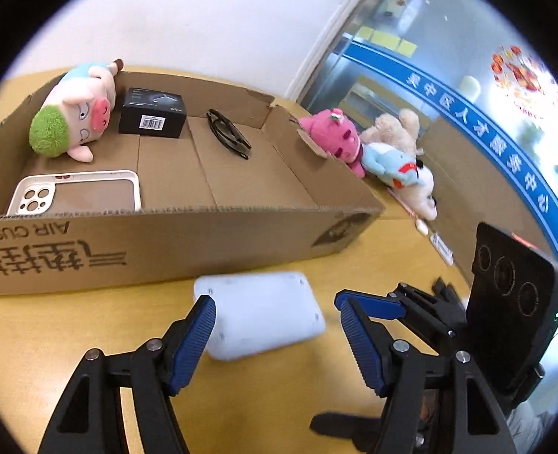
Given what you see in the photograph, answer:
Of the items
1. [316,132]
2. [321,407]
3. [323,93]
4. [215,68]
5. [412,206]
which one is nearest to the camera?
[321,407]

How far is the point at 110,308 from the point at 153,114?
0.852ft

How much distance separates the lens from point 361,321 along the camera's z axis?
84 mm

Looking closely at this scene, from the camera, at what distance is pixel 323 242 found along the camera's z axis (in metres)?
0.239

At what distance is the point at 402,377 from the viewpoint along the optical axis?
0.051m

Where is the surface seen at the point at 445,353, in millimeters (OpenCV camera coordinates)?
(121, 89, 113)

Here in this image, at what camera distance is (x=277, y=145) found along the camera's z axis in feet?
1.397

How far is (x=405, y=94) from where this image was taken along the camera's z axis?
2.138 ft

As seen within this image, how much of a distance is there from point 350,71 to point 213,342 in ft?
3.597

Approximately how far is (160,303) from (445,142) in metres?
0.839

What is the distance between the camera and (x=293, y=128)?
1.298 ft

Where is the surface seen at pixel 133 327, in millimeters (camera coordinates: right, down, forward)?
(-104, 71, 128)

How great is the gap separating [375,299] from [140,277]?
0.582 feet

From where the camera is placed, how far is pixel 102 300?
127 millimetres

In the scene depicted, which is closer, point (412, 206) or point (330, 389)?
point (330, 389)

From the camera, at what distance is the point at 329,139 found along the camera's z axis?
49.6 cm

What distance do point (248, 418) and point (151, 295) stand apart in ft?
0.387

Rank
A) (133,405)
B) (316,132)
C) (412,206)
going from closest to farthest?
1. (133,405)
2. (316,132)
3. (412,206)

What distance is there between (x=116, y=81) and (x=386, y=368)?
46.1cm

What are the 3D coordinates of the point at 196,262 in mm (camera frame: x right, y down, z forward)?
(-61, 26, 159)

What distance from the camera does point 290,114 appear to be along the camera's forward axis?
40.5 centimetres

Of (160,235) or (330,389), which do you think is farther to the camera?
(330,389)

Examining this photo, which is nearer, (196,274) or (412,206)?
(196,274)
